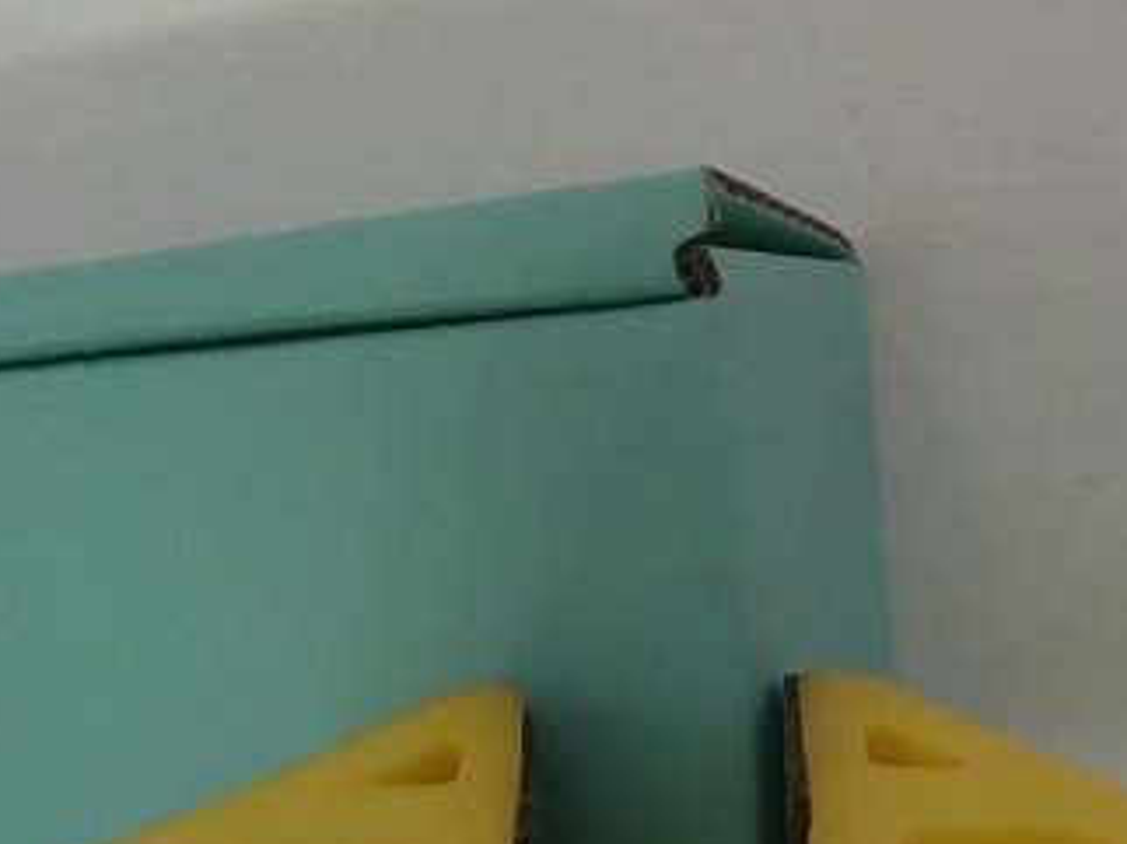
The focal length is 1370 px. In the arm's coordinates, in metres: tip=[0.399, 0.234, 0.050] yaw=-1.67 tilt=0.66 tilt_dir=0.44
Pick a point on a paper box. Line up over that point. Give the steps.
Paper box: at (278, 600)
Where the gripper would land: (666, 766)
Offset right in the image ≈ -0.024 m
Offset up in the image ≈ 0.012 m
Image right, in the arm's axes = (cos(yaw), sin(yaw)) = (cos(-1.67), sin(-1.67)) = (-0.099, -0.995)
Image up, in the arm's axes = (-sin(yaw), cos(yaw)) = (0.995, -0.099)
Move = offset right × image right + offset up × image up = -0.024 × (-0.099, -0.995) + 0.012 × (0.995, -0.099) = (0.014, 0.023) m
New position = tip + move = (0.399, 0.234) + (0.014, 0.023) = (0.413, 0.257) m
Distance to move = √(0.014² + 0.023²) = 0.027 m
Already lined up (within 0.02 m)? 0.027 ≥ 0.02, so no
